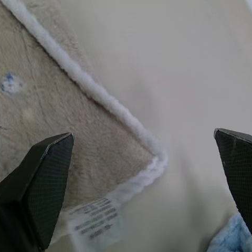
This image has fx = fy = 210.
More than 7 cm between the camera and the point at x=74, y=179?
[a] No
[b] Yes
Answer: b
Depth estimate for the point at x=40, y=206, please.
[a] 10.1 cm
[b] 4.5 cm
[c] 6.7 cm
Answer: c
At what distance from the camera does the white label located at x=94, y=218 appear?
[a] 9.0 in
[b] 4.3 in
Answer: b
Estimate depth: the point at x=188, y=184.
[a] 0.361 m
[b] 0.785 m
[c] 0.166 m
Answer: c
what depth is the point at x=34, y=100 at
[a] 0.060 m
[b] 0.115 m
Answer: b
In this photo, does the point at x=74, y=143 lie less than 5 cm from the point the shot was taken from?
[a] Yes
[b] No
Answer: b
